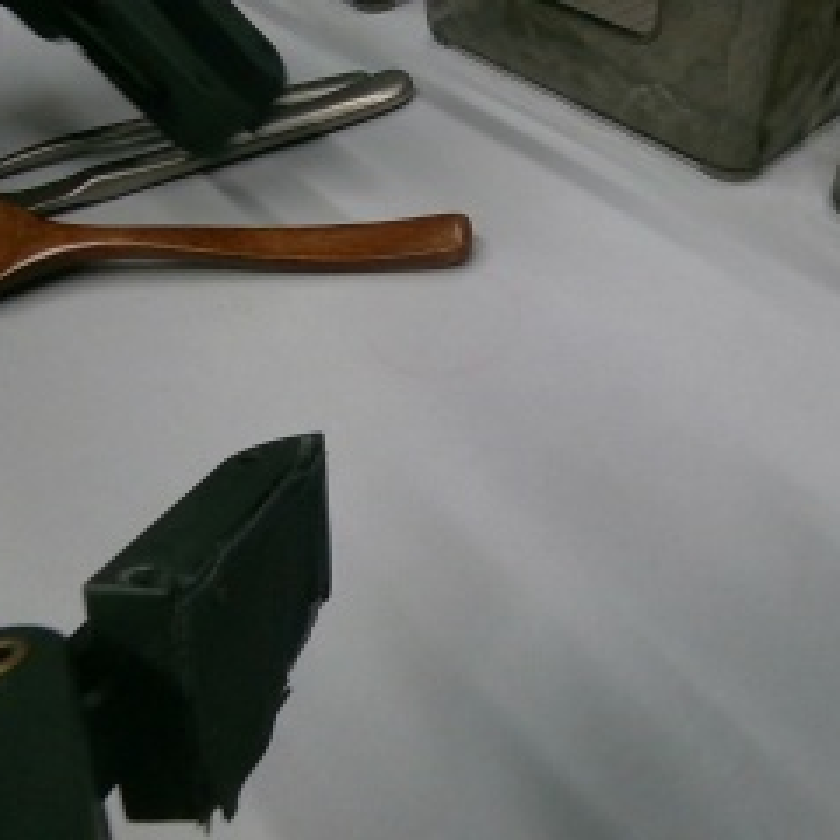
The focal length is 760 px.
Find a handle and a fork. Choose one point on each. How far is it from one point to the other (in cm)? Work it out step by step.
Handle: at (425, 239), depth ≈ 20.3 cm
Fork: at (117, 141), depth ≈ 24.8 cm
Difference across the image ≈ 11.6 cm
Depth difference = 24.8 - 20.3 = 4.5 cm
Distance = √(difference across the image² + depth difference²) = √(11.6² + 4.5²) = 12.4 cm
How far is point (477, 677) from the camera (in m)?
0.135
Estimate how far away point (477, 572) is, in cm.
14.8
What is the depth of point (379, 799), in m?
0.123
